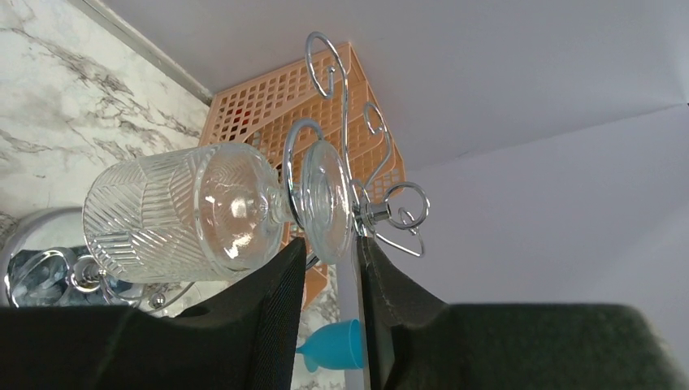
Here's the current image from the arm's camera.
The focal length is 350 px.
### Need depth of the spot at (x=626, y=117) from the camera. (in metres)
0.877 metres.

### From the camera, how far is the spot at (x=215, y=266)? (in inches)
6.2 inches.

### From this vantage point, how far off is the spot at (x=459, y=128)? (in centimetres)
86.0 centimetres.

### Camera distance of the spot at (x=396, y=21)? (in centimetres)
54.6 centimetres.

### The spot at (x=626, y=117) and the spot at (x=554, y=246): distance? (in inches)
14.9 inches.

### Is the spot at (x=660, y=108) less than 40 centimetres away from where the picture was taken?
No.

